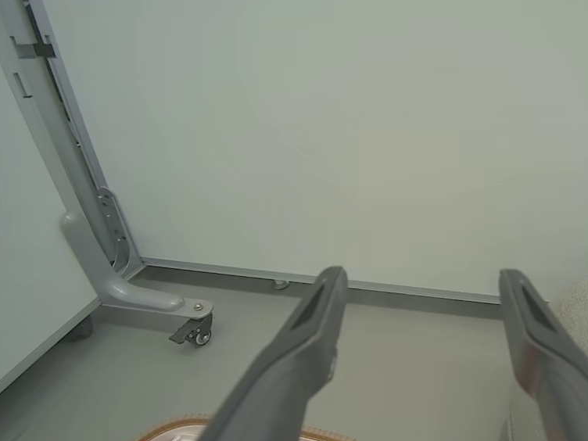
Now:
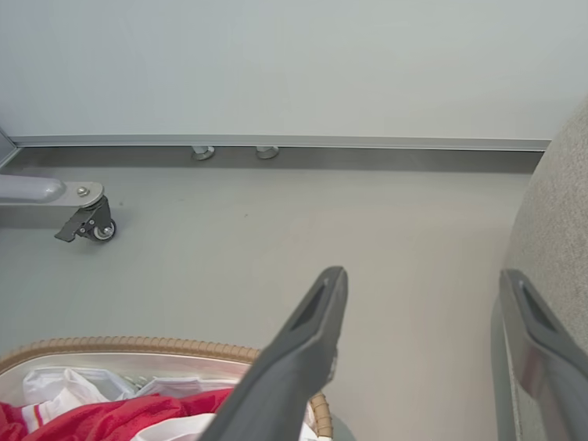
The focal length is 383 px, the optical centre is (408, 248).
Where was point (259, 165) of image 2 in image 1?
hidden
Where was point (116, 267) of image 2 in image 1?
[206, 368]
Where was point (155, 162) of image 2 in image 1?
[242, 287]
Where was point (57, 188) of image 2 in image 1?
[179, 302]
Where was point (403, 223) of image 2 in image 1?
[432, 356]
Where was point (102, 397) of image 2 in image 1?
out of view
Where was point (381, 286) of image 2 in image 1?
[413, 406]
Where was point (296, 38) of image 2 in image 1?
[373, 221]
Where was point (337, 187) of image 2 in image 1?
[381, 321]
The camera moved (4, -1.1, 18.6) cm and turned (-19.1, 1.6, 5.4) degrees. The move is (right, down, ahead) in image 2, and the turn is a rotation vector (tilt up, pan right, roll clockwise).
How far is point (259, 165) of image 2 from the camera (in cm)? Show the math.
Match in image 1: hidden, so can't triangulate
Depth by eye ≈ 66.4 cm
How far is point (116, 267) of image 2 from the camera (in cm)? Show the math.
Match in image 1: (206, 368)
Lens distortion: too large to triangulate
Depth by eye ≈ 53.2 cm
